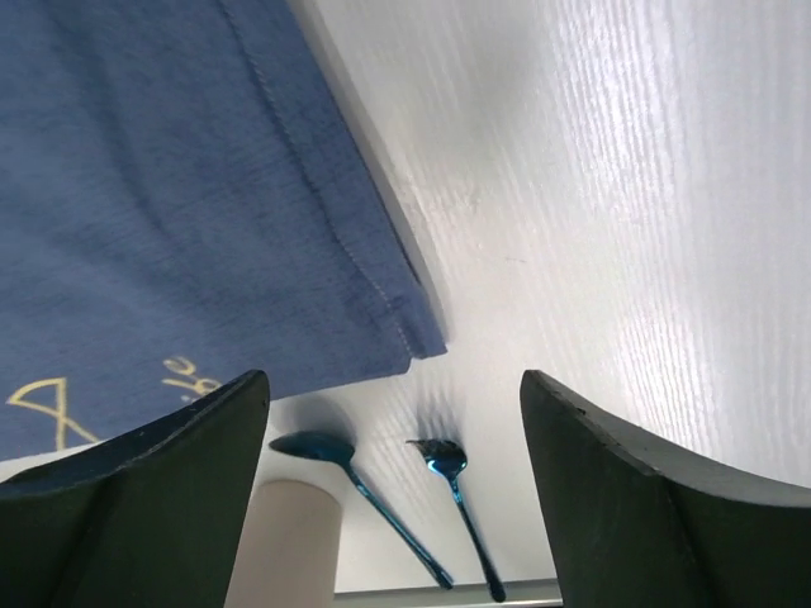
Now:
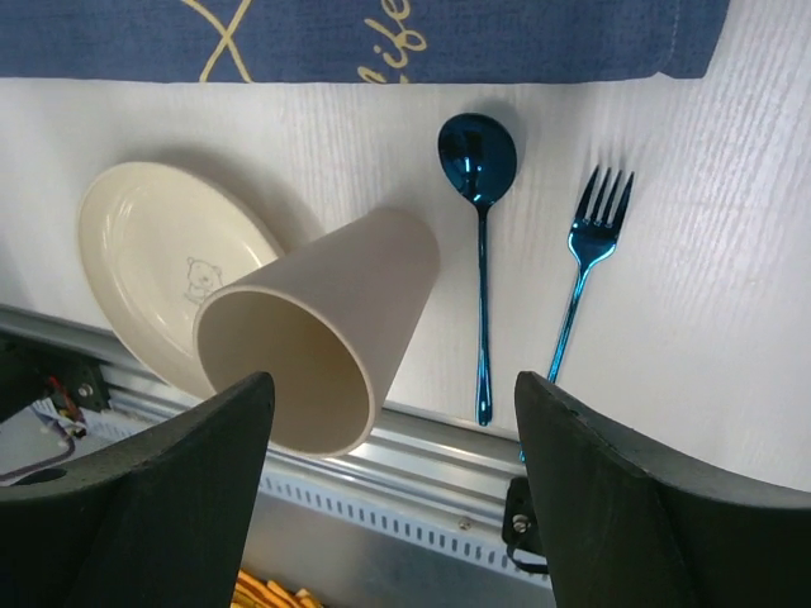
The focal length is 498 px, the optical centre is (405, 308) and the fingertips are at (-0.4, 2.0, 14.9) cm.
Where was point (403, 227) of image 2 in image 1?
[290, 489]
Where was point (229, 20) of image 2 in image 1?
[57, 406]
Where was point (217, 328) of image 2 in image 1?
out of view
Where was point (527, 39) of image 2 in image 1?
[298, 365]
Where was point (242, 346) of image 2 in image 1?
out of view
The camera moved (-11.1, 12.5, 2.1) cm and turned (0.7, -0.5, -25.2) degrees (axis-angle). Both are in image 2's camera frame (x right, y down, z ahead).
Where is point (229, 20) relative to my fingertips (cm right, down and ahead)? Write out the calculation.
Match in image 1: (57, 406)
Lens distortion: small
Without the rotation = (57, 406) rotated by (-0.7, 0.5, 25.2) degrees = (53, 256)
Shift in y = 256 - 20 = 236 px
Pixels from centre = 256 - 308 = -52 px
Depth = (focal length * move down - pixels from centre * move ahead) / shift = (498 * 12.5 - (-52) * 2.1) / 236 = (6225 - (-109.2)) / 236 = 6334.2 / 236 = 26.8 cm
Right of the camera: about -9.6 cm
Down from the camera: about -15.7 cm
From the fingertips = (right, down, depth) - fingertips = (-9.6, -15.7, 26.8) - (-0.4, 2.0, 14.9) = (-9.2, -17.7, 11.9) cm
Between the fingers? no
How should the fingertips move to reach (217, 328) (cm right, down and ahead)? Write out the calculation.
Match in image 1: out of view, so can't triangulate
Depth: about 21.4 cm
Right of the camera = (x - centre x) * depth / focal length = (217 - 405) * 21.4 / 498 = -8.1 cm
Down from the camera = (y - centre y) * depth / focal length = (328 - 308) * 21.4 / 498 = 0.9 cm
From the fingertips = (right, down, depth) - fingertips = (-8.1, 0.9, 21.4) - (-0.4, 2.0, 14.9) = (-7.7, -1.1, 6.5) cm
Between the fingers? no
